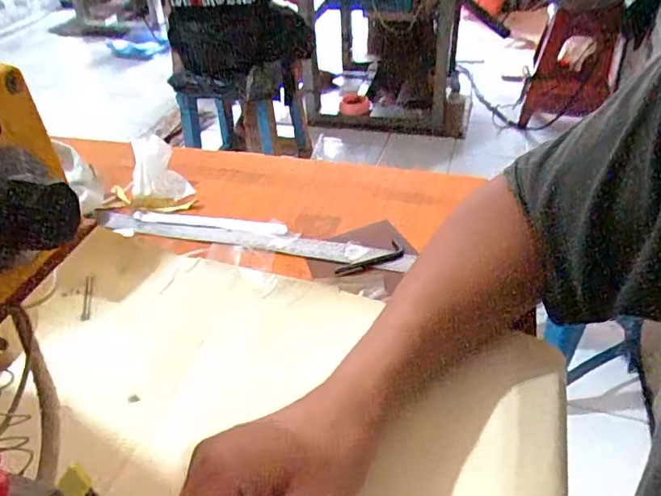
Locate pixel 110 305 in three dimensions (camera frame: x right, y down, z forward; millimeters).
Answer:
(-188, 49, 442)

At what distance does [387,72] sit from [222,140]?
787 mm

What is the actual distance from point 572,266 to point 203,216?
1.180ft

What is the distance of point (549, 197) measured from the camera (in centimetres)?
37.2

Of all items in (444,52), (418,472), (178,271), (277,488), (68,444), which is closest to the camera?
(277,488)

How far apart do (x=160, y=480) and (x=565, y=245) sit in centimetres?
31.9

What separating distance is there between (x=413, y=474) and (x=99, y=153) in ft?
1.902

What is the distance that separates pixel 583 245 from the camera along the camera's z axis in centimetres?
35.7

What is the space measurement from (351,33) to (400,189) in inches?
91.36

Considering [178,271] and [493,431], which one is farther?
[178,271]

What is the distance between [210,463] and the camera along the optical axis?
0.851ft

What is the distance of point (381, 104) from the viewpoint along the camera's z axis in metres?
2.424

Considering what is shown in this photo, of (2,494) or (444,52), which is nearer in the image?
(2,494)

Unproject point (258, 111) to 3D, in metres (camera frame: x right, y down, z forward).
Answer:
(-0.286, -0.539, 2.052)

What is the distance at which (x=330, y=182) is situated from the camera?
58.2 centimetres

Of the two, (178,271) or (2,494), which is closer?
(2,494)

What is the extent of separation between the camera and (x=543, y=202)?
14.79 inches

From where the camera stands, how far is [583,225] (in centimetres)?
34.9

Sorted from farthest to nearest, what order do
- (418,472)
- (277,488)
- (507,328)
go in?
(507,328) > (418,472) > (277,488)

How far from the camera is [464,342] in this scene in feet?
1.322

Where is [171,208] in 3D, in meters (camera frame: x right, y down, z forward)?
(-0.174, -0.044, 0.569)

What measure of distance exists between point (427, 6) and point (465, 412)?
2.131 metres

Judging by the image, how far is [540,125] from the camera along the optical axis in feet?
7.478
